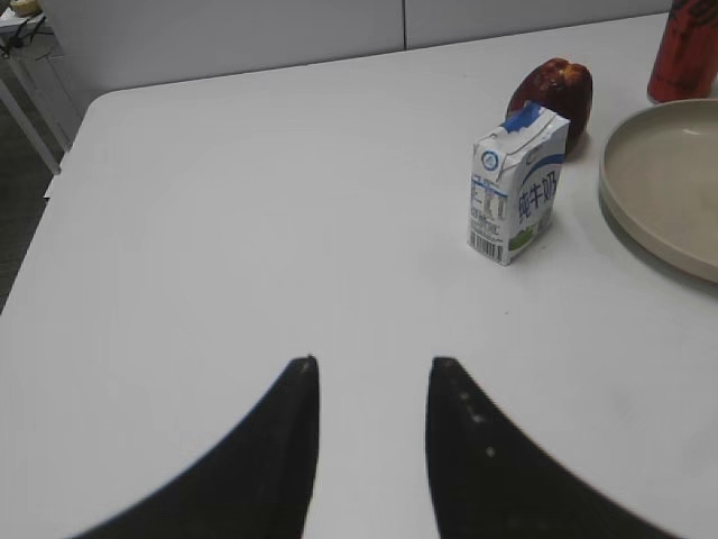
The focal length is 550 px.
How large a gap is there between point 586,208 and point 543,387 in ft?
0.55

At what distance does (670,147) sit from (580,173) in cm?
7.6

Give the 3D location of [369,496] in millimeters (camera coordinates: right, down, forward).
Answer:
(6, 142, 320)

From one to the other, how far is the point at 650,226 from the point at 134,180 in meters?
0.46

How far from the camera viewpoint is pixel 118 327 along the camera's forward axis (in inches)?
16.67

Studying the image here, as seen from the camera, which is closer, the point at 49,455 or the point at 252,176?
the point at 49,455

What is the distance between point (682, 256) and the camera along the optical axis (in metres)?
0.37

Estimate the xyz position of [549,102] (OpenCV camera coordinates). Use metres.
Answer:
(0.156, -0.122, 0.457)

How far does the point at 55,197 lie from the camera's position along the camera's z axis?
53.9 cm

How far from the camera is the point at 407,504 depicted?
31.6 centimetres

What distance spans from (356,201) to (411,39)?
275 millimetres

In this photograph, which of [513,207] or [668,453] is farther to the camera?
[513,207]

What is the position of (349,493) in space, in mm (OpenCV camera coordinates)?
(-6, 141, 323)

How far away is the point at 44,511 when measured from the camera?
0.34m

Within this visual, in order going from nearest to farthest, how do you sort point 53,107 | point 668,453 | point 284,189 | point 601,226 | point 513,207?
point 668,453 < point 513,207 < point 601,226 < point 284,189 < point 53,107

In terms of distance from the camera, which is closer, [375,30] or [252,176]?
[252,176]

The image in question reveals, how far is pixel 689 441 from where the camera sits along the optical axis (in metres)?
0.32

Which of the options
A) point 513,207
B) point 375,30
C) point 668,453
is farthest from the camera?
point 375,30

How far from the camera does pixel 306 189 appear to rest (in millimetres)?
504

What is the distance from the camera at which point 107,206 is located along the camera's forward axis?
521 mm

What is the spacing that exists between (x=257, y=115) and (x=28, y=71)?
29.21 inches

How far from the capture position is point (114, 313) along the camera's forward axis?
0.43 meters

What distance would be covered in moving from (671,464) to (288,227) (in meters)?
0.32
